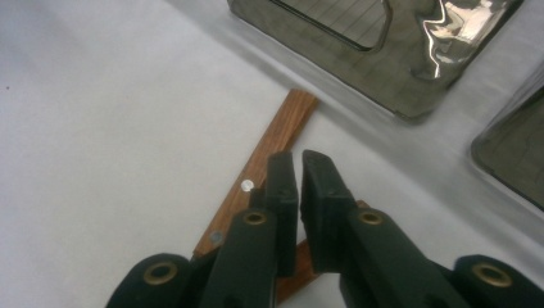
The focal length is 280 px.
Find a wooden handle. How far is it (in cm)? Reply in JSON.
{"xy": [297, 108], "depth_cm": 14.7}
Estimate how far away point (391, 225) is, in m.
0.065
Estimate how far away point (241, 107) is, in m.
0.163
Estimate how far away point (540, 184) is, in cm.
11.3
